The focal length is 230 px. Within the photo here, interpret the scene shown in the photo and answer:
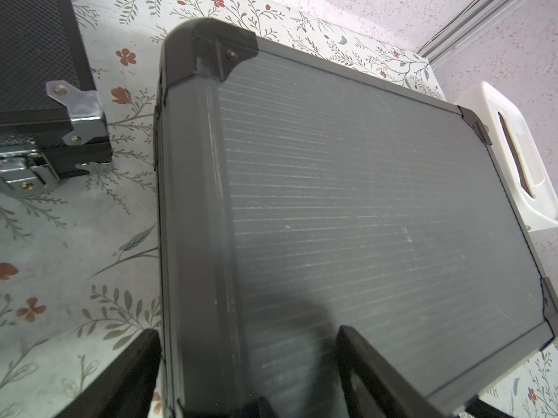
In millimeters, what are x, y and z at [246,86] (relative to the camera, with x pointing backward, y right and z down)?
(-110, -16, -55)

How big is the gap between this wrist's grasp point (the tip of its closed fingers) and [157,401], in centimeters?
10.0

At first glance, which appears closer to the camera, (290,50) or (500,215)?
(290,50)

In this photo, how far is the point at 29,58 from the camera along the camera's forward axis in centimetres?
10.5

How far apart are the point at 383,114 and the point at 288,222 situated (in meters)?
0.115

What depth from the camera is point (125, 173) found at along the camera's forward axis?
0.166 m

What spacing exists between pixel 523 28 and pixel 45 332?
0.802m

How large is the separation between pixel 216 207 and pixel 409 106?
18.2 centimetres

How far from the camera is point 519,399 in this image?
0.325 meters

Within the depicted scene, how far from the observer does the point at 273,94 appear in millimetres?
118

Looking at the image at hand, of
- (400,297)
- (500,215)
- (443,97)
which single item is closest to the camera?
(400,297)

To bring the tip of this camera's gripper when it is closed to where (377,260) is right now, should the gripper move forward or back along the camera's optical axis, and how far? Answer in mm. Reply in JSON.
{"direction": "forward", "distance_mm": 26}

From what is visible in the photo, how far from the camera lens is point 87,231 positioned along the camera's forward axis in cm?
14.4

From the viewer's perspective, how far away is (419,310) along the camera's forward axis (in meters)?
0.127

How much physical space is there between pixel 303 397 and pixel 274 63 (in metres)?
0.139

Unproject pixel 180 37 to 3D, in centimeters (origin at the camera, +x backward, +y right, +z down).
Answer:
(-10.2, -4.5, -7.4)

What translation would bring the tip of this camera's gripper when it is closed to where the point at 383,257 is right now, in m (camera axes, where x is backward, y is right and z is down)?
(-0.029, 0.062, -0.027)

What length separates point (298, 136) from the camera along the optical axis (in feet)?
0.386

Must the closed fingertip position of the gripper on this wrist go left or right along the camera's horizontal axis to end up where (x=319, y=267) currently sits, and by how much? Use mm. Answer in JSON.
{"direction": "right", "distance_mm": 27}

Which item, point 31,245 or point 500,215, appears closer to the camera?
point 31,245

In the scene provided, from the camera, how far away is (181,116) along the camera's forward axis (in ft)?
0.300

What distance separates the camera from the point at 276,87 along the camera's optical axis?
4.73 inches

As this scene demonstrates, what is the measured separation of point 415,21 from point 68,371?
2.251ft

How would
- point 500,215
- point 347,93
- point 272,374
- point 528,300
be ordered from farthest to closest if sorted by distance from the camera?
point 500,215, point 528,300, point 347,93, point 272,374

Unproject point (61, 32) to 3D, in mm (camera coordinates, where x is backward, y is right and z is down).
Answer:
(-117, -121, -93)

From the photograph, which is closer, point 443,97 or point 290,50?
point 290,50

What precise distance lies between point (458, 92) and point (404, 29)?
7.74 inches
